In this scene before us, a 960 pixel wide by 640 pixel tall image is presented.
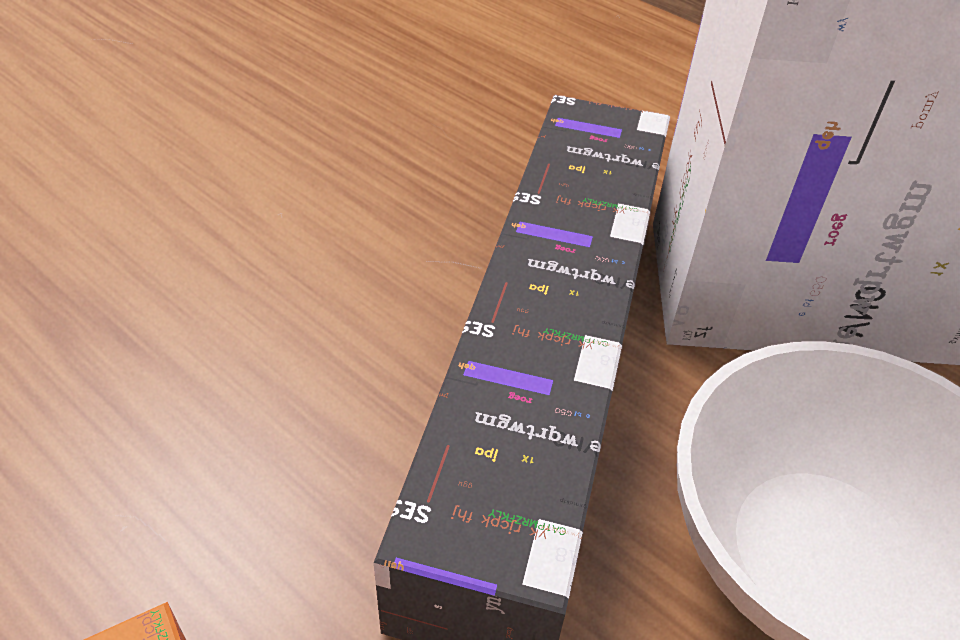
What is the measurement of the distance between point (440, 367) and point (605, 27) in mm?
221

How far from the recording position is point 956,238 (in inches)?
9.21

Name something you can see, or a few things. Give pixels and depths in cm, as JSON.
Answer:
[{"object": "bowl", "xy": [827, 492], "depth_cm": 23.2}]

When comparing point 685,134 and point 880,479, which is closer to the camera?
point 880,479

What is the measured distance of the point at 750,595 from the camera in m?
0.179

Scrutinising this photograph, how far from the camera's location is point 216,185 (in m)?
0.317

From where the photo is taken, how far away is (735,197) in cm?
22.8

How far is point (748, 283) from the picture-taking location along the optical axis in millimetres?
250

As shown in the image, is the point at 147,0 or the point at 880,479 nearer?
the point at 880,479

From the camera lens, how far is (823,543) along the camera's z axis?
8.72 inches

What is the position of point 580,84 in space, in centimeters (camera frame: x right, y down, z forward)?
(4.3, -10.0, 37.3)

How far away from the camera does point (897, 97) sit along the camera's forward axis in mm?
205

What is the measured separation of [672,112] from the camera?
1.184 ft

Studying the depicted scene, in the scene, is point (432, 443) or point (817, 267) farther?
point (817, 267)

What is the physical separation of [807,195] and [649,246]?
3.20 inches

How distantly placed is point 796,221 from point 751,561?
0.293 ft

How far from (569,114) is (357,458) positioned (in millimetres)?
135

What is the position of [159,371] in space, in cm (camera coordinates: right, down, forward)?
(-9.4, 1.5, 25.7)
